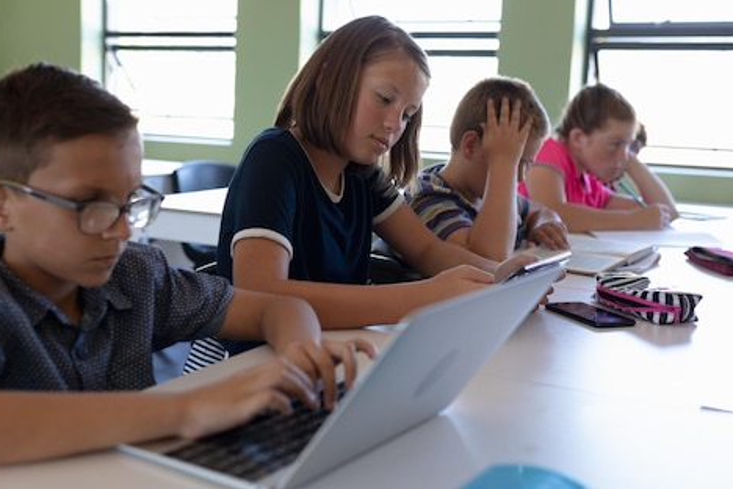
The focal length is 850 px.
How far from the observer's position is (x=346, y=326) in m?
1.23

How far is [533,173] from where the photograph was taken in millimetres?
2651

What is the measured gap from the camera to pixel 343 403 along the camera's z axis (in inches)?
24.3

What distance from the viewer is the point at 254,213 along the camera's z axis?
129 centimetres

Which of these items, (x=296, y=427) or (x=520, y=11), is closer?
(x=296, y=427)

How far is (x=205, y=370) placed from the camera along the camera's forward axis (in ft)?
3.11

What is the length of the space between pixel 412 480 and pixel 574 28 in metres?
3.60

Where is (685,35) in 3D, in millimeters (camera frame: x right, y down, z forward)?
(1516, -995, 4026)

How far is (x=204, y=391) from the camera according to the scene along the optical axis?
29.6 inches

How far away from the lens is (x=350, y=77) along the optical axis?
142 centimetres

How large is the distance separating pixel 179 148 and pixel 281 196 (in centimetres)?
396

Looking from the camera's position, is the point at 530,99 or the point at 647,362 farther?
the point at 530,99

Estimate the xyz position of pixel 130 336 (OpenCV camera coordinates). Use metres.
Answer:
(-0.28, 0.11, 1.02)

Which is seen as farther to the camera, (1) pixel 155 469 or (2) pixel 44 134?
(2) pixel 44 134

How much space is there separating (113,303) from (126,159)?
0.18 m

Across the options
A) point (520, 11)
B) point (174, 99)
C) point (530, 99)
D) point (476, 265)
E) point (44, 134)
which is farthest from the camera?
point (174, 99)

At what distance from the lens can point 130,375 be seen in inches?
39.8

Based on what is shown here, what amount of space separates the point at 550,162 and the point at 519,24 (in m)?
1.50

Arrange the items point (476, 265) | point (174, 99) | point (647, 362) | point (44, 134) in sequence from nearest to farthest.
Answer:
point (44, 134)
point (647, 362)
point (476, 265)
point (174, 99)

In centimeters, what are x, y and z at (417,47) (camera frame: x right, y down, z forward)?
(9, -35, 148)

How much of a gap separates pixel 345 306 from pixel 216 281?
195mm

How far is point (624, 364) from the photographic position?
1113 millimetres

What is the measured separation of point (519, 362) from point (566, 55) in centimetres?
317
